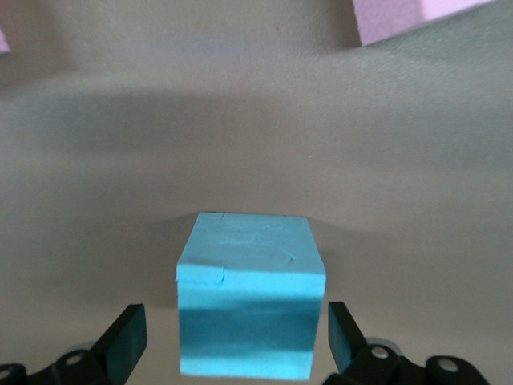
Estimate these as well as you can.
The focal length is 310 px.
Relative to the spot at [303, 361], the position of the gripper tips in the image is higher.
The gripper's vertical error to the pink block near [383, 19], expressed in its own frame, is 5 in up.
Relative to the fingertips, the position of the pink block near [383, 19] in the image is higher.
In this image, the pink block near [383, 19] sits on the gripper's right.
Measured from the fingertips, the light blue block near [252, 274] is 2 in away.
